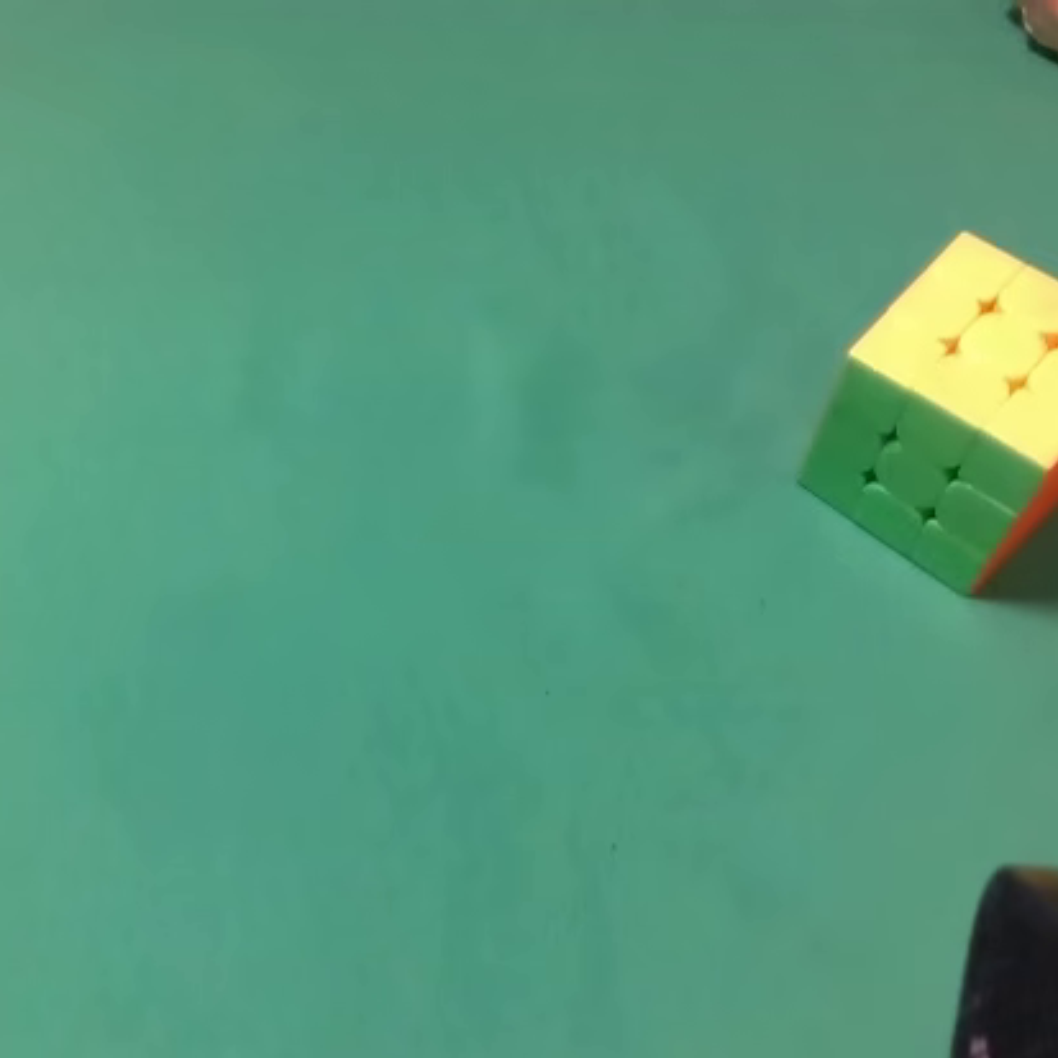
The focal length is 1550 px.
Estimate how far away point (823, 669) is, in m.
0.40
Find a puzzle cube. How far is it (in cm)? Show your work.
Location: (974, 413)
Opposite edges: (881, 539), (1054, 279)
Span in pixels = sqrt((1054 - 881)**2 + (539 - 279)**2) = 312 px
Physical span ~ 7.7 cm
Depth = focal length * physical span / span in pixels = 1550 * 7.7 / 312 = 38.3 cm
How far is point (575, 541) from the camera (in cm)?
42.8
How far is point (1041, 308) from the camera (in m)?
0.38
